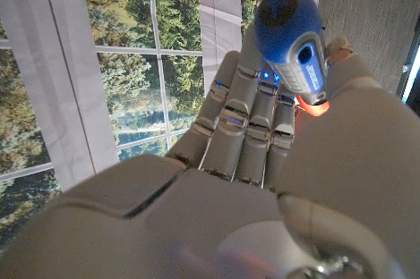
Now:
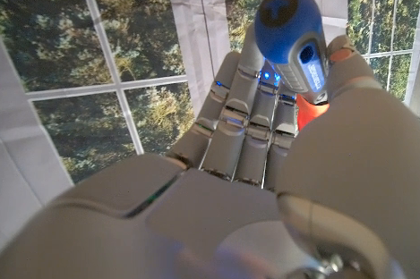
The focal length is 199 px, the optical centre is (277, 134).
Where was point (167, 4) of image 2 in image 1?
out of view
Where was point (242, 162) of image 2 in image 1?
moved
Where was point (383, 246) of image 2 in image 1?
on the gripper
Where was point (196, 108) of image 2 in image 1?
[32, 88]
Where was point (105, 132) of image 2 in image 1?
out of view
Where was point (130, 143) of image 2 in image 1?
out of view
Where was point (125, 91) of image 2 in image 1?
out of view
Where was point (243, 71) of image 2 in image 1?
moved
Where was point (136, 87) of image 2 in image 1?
out of view
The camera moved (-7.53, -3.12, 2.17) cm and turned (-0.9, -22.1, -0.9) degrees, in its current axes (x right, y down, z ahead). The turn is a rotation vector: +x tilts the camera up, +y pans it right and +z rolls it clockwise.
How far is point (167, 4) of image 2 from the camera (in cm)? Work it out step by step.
Same point in image 1: out of view, so can't triangulate
Estimated depth ≈ 36.4 cm
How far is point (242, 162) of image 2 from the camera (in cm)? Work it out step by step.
Same point in image 1: it moved, so can't triangulate
Estimated depth ≈ 11.0 cm
